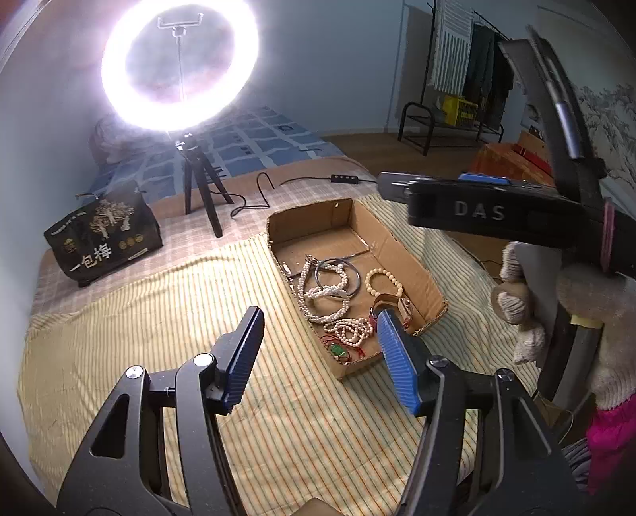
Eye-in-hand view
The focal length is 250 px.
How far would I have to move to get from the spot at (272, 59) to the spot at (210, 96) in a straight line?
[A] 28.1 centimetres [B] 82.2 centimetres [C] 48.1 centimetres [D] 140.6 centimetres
[D] 140.6 centimetres
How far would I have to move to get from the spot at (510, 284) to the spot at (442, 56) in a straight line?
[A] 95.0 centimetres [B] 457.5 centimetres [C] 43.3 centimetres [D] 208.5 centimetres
[D] 208.5 centimetres
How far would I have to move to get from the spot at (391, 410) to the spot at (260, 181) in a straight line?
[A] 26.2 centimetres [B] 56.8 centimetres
[B] 56.8 centimetres
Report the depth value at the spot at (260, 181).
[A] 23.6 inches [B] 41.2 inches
[A] 23.6 inches
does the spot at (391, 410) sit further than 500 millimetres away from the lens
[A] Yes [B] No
[B] No
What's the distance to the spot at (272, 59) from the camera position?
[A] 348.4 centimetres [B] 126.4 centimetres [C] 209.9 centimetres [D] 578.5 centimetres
[B] 126.4 centimetres
